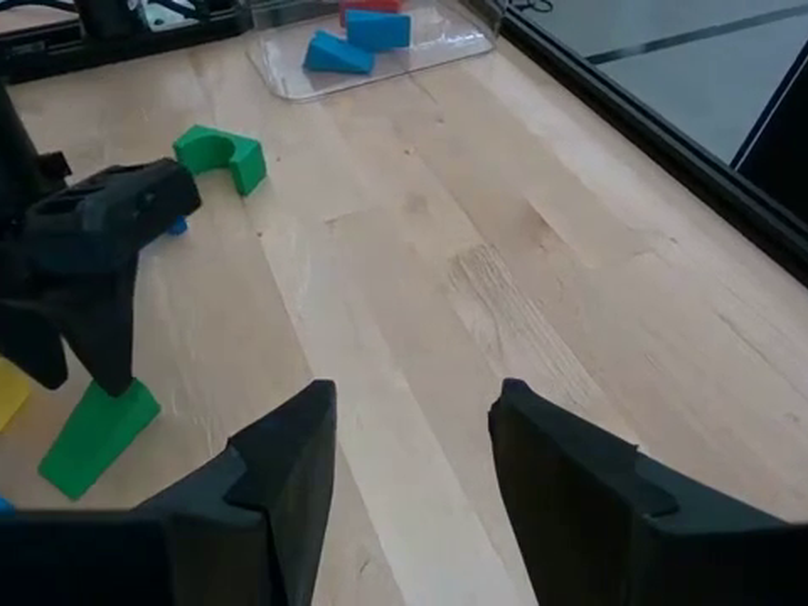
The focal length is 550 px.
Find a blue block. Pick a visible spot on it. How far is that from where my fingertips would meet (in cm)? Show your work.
Where the fingertips would meet: pixel (422, 398), depth: about 10.9 cm
Blue block: pixel (334, 56), depth: about 49.6 cm
Ahead = object depth - fingertip depth = 49.6 - 10.9 = 38.7 cm
Right of the fingertips: about -4.3 cm
Down from the fingertips: about -24.5 cm
Straight-line distance = sqrt(ahead^2 + right^2 + down^2) = sqrt(38.7^2 + (-4.3)^2 + (-24.5)^2) = 46.0 cm
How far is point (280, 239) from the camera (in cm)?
37.5
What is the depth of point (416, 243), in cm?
36.7
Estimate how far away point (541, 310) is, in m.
0.328
